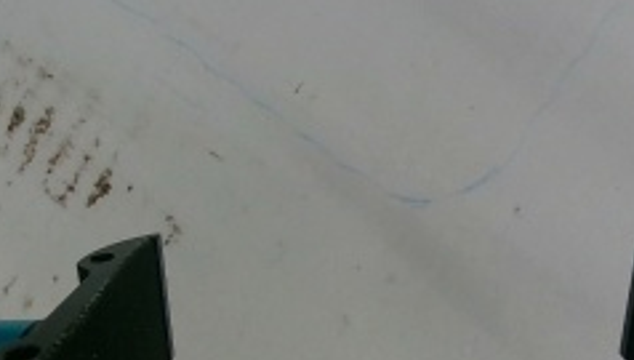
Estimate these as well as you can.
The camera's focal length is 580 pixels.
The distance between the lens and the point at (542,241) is 7.7 inches.
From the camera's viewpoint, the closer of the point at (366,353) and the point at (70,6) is the point at (366,353).
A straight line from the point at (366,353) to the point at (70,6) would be 6.9 inches long.
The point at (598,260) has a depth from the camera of 7.6 inches.
